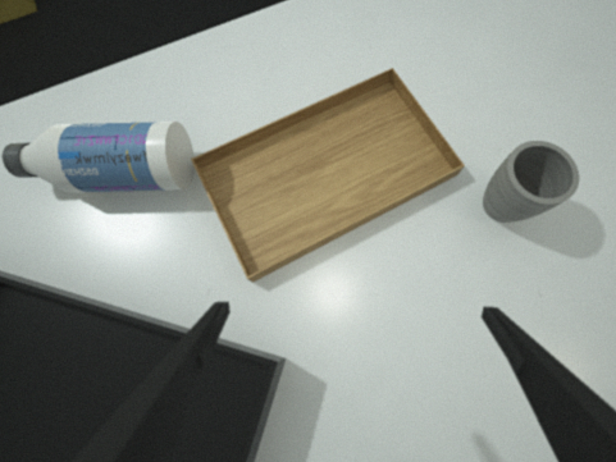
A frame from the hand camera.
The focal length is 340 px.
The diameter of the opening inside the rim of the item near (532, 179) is 4 centimeters.
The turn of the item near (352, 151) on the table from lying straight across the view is 27°.
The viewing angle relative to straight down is 18°.
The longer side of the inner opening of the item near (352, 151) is 21 centimeters.
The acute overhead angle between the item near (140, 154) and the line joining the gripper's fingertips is 3°.
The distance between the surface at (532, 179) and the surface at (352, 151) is 16 centimeters.
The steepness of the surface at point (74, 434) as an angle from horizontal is 0°.
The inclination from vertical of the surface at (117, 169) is 41°.
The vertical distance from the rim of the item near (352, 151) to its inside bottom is 2 centimeters.
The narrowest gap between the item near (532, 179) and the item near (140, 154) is 27 centimeters.
